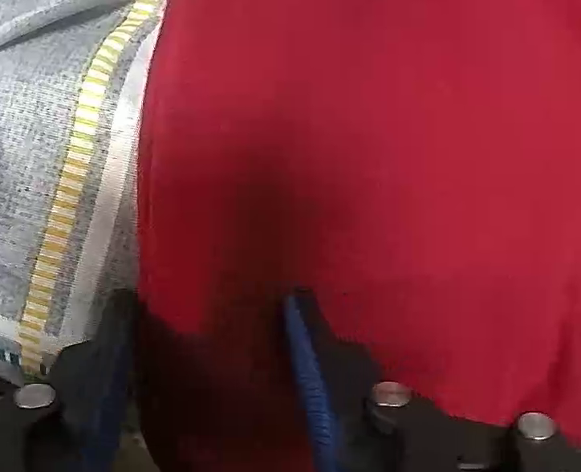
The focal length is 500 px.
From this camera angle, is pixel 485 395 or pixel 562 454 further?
pixel 485 395

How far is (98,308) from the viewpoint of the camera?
0.391ft

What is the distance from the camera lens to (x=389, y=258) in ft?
0.466

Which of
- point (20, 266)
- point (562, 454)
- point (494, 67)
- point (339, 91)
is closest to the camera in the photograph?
point (562, 454)

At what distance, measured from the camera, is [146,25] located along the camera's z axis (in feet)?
0.445

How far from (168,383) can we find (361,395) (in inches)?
2.17

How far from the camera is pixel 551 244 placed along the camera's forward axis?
0.167 m

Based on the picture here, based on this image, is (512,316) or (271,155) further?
(512,316)

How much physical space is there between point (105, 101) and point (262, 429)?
97 millimetres

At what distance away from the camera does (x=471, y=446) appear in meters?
0.077

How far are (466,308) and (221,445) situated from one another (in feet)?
0.270

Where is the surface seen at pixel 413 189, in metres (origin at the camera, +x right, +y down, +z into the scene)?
(0.037, -0.013, 0.147)

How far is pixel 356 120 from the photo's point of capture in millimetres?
141

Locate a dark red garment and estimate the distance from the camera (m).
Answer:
(429,75), 0.159 m

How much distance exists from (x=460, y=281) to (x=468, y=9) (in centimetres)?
10.7

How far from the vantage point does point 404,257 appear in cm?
14.4

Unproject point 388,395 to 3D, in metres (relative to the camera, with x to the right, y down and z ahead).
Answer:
(0.018, 0.028, 0.085)

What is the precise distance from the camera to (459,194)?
0.154m
